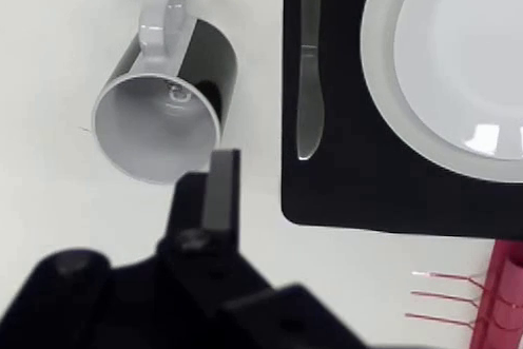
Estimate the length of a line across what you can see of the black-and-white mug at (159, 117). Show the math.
True span ≈ 11.8 cm
Edges: (131, 176), (205, 22)
Apparent span = sqrt((205 - 131)^2 + (176 - 22)^2) = 171 px
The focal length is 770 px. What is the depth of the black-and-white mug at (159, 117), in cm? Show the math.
Depth = focal length * true span / apparent span = 770 * 11.8 / 171 = 53.1 cm
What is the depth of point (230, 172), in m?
0.150
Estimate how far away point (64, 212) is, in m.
0.675
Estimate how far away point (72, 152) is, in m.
0.640
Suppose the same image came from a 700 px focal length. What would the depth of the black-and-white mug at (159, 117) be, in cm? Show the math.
Depth = focal length * true span / apparent span = 700 * 11.8 / 171 = 48.3 cm
